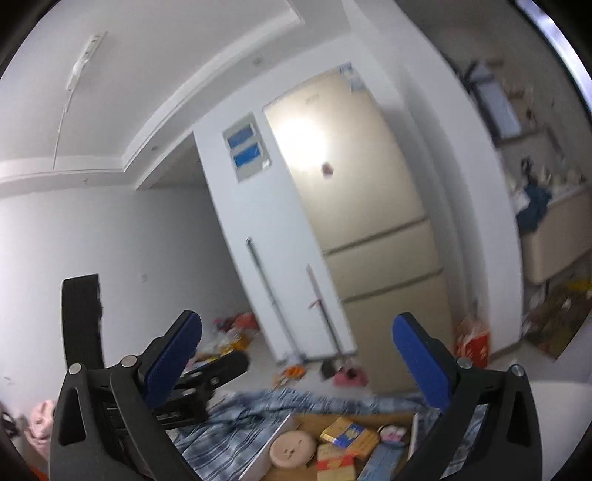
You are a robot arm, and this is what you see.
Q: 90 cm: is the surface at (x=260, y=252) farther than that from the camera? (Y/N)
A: Y.
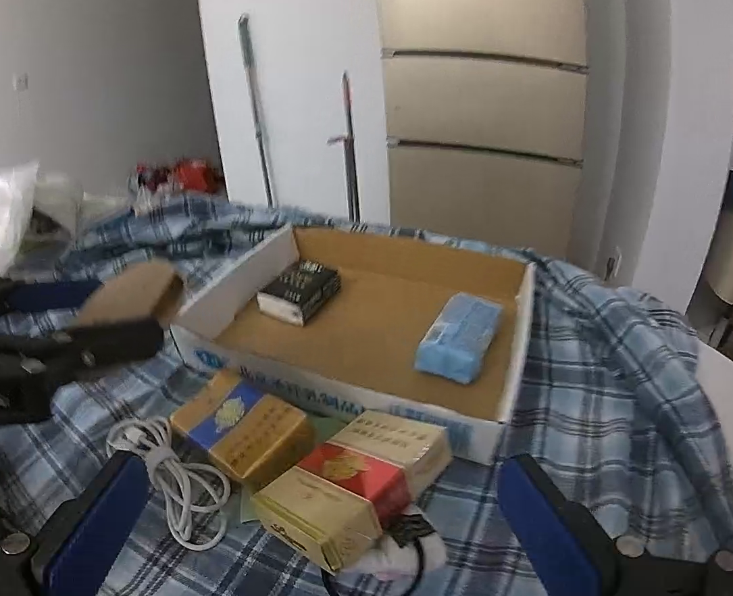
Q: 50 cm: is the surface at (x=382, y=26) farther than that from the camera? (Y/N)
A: Y.
